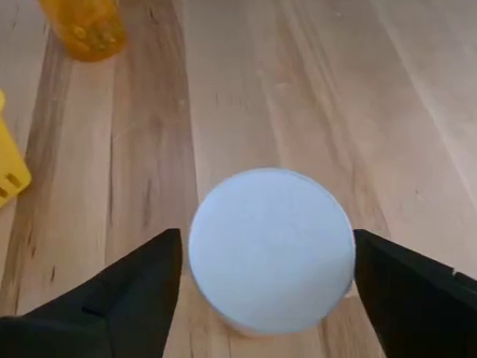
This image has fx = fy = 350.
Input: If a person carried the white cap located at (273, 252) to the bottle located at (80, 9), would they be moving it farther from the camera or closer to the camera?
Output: farther
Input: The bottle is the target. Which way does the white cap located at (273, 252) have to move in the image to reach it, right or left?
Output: left
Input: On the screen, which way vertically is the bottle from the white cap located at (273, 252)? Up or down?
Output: up
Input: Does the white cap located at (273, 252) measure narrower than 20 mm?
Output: No
